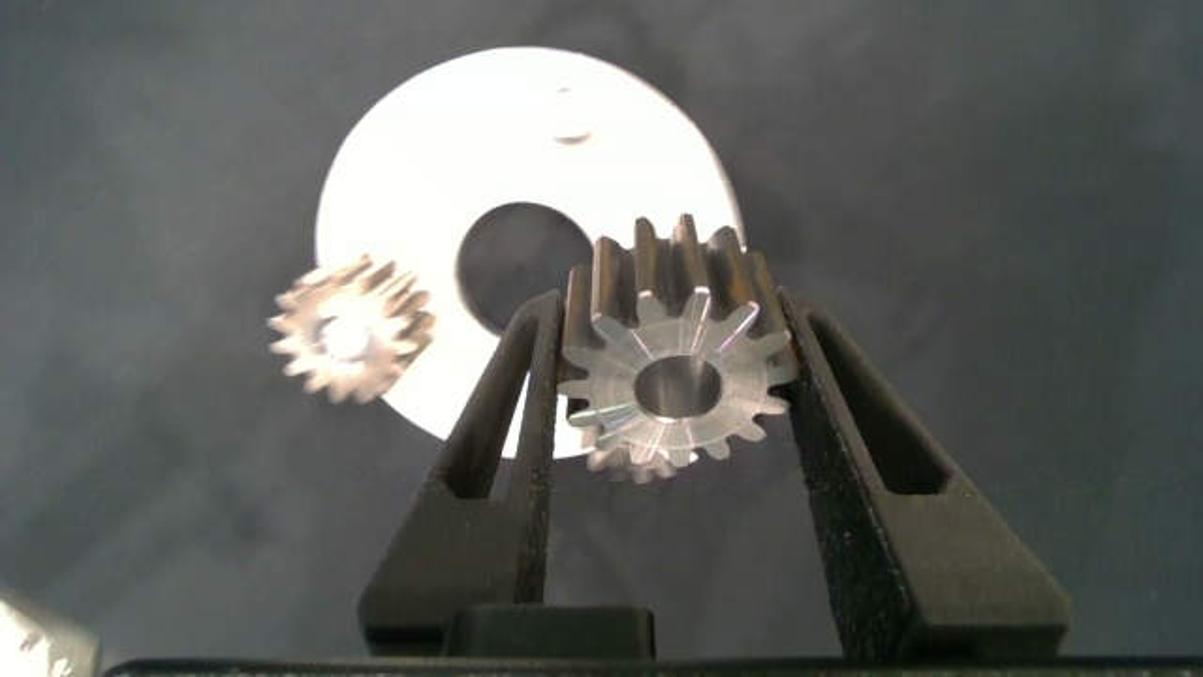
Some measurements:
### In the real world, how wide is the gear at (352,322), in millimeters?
40 millimeters.

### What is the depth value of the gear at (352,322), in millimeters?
179 millimeters.

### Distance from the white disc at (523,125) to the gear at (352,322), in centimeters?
7.8 centimeters.

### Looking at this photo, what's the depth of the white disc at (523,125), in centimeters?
18.5 centimeters.

